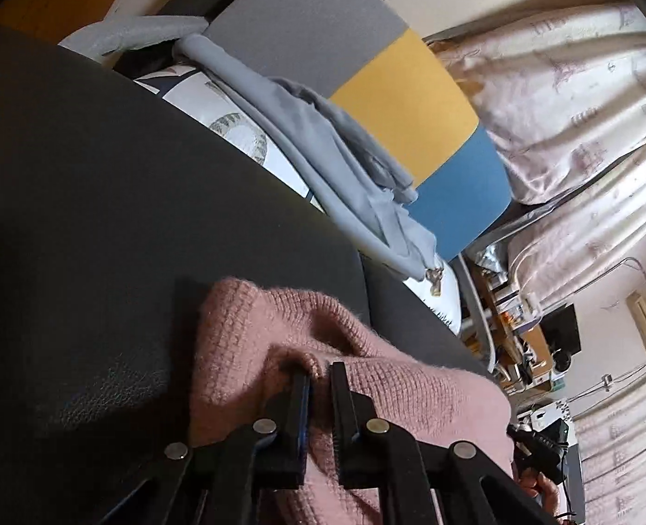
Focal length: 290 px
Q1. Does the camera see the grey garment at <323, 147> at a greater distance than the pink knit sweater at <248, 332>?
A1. Yes.

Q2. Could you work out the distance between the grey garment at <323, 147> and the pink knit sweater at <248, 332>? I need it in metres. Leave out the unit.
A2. 0.499

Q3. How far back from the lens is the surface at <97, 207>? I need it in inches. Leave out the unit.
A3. 4.4

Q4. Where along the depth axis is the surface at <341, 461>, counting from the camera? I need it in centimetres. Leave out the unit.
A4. 6.3

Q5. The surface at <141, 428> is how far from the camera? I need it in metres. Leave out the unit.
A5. 0.078

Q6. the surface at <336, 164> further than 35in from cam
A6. No.

